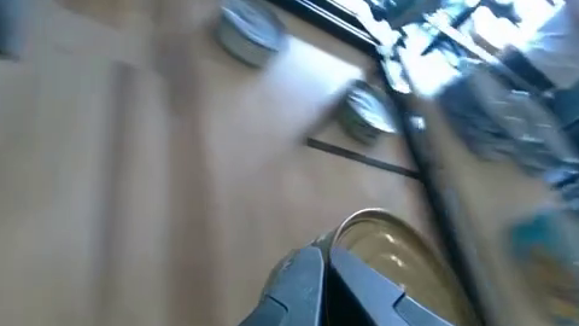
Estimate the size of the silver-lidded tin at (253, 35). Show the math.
Actual size ≈ 7.7 cm
Edges: (222, 3), (273, 55)
Apparent size = √((273 - 222)² + (55 - 3)²) = 73 px
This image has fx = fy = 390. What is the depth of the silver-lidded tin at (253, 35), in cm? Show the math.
Depth = focal length · actual size / apparent size = 390 · 7.7 / 73 = 41.1 cm
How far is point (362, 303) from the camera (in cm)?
7.2
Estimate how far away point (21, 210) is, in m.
0.238
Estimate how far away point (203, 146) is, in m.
0.350
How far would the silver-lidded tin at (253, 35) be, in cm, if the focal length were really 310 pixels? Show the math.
Depth = focal length · actual size / apparent size = 310 · 7.7 / 73 = 32.7 cm
